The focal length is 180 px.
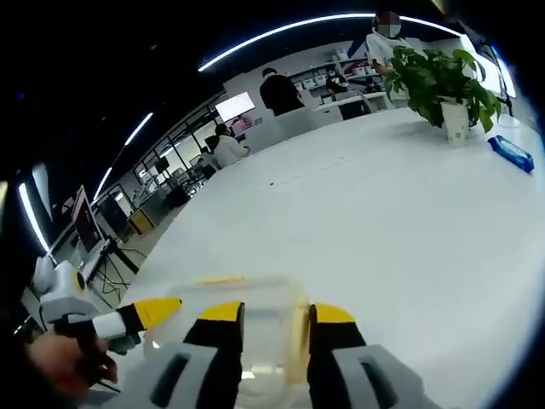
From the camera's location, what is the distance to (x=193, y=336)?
2.71 inches

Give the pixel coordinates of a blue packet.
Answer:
[509,153]

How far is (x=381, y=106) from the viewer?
2.008 m

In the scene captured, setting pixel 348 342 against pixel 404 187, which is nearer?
pixel 348 342

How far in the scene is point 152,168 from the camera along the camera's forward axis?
4.719 metres

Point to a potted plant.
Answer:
(443, 94)

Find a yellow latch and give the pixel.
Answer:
(298, 334)

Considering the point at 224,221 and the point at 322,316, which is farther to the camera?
the point at 224,221

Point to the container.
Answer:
(255,319)

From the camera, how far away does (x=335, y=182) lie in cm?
36.2

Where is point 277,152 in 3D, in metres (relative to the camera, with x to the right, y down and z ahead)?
(0.018, -0.331, 0.852)

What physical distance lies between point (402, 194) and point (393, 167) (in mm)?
105

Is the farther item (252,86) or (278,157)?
(252,86)

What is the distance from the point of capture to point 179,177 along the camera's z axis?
4381 millimetres

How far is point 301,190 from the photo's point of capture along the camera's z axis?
0.401 m

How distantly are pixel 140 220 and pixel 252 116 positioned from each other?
385.6cm

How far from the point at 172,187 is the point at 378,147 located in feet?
16.138

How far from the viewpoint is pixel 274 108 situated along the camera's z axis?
202.0 cm

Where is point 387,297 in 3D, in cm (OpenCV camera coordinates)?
(11.6, 8.0, 14.2)

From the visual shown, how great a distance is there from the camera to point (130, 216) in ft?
11.691

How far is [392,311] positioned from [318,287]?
9.0 centimetres

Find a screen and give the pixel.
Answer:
[85,239]
